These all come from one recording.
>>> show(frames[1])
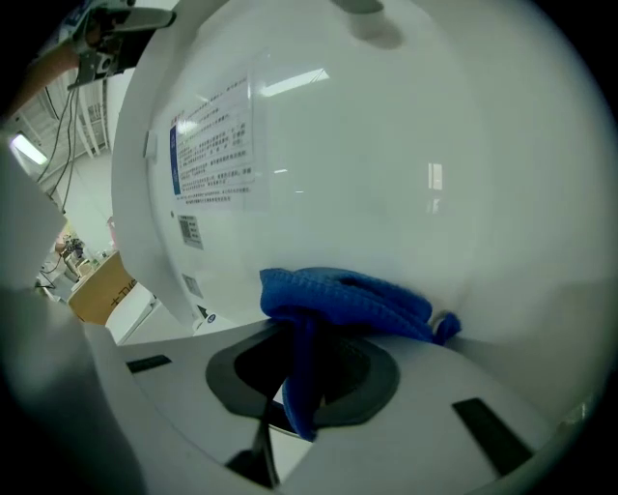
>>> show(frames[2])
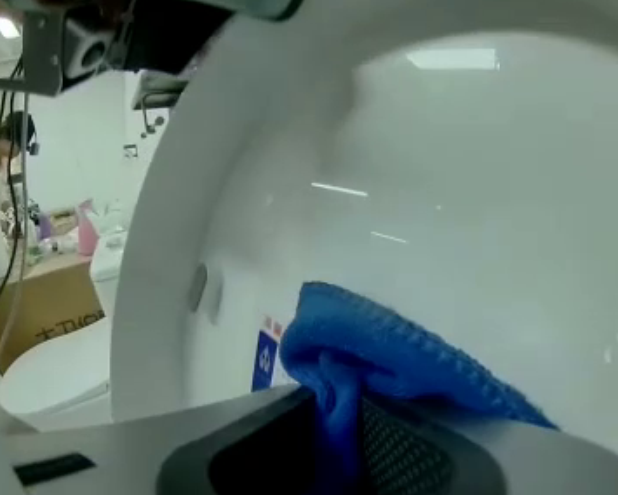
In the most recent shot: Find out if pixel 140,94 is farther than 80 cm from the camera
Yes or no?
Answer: No.
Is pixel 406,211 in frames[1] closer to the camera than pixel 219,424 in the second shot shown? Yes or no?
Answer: No.
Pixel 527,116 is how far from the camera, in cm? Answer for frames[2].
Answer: Approximately 9.0 cm.
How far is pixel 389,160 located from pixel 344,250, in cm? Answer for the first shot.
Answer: Approximately 8.6 cm.
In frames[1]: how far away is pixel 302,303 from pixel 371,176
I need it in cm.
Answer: Approximately 11.2 cm.
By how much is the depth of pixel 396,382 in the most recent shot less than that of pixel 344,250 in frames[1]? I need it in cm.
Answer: 4.6 cm.
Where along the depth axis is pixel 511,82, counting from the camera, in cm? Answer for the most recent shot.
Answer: Approximately 9.4 cm.
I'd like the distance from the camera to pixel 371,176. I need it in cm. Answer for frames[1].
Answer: Approximately 10.5 cm.
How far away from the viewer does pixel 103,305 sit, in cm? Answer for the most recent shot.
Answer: Approximately 57.7 cm.
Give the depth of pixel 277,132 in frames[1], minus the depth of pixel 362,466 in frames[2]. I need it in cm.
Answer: 2.6 cm.
